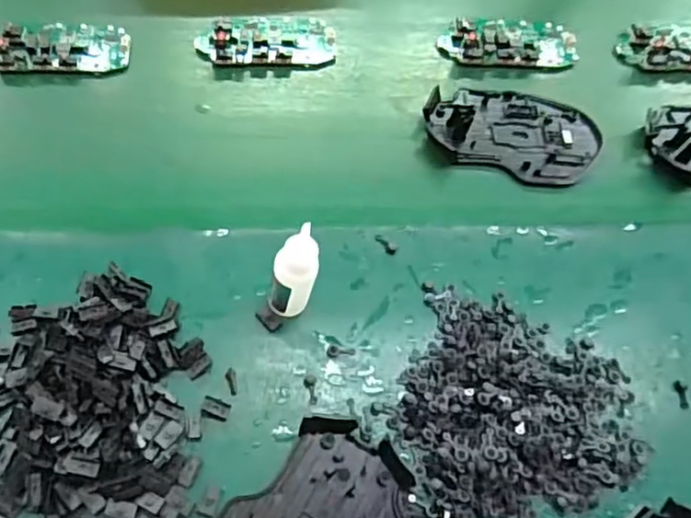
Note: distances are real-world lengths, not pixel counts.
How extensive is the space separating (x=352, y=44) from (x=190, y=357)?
0.885 feet

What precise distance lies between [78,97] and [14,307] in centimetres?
15.9

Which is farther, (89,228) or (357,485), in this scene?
(89,228)

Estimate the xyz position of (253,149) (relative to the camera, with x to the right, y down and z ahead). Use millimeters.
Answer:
(-62, -71, 399)

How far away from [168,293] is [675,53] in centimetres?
40.3

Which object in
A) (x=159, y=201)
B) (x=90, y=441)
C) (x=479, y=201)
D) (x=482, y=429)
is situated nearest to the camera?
(x=90, y=441)

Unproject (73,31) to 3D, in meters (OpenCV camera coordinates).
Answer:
(-0.193, -0.161, 0.410)

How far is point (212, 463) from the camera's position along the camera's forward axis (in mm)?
293

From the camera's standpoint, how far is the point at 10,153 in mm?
359

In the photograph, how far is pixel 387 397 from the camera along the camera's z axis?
0.327m

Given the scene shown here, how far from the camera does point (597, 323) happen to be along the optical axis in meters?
0.372

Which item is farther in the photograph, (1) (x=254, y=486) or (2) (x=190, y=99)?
(2) (x=190, y=99)

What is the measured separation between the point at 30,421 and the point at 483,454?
0.215 metres

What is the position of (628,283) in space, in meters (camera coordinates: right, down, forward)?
(0.157, 0.014, 0.388)

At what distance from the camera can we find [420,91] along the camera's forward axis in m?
0.442

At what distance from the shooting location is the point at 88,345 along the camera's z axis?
0.291 meters

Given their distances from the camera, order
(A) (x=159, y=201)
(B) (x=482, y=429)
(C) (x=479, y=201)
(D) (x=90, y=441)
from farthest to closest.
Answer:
(C) (x=479, y=201), (A) (x=159, y=201), (B) (x=482, y=429), (D) (x=90, y=441)

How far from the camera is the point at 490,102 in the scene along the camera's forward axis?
449mm

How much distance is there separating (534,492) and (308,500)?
10.8cm

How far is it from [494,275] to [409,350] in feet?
0.233

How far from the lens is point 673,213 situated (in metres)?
0.428

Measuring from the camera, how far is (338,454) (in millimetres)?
304

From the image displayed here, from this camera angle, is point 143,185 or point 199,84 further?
point 199,84
